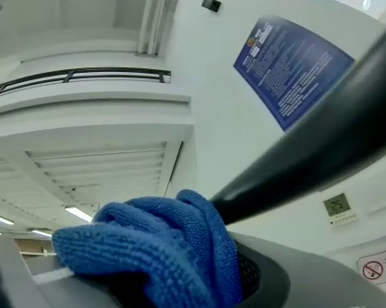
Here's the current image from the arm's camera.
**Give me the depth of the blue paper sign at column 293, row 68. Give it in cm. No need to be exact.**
Around 35 cm.

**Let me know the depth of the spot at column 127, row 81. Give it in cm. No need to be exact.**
Around 115 cm.

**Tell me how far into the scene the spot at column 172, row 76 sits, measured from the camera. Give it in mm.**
Around 1865 mm.

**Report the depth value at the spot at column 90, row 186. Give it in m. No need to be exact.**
Around 2.13 m.

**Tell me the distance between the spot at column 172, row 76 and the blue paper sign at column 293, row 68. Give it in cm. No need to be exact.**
Around 183 cm.

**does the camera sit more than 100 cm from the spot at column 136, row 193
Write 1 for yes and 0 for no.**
1

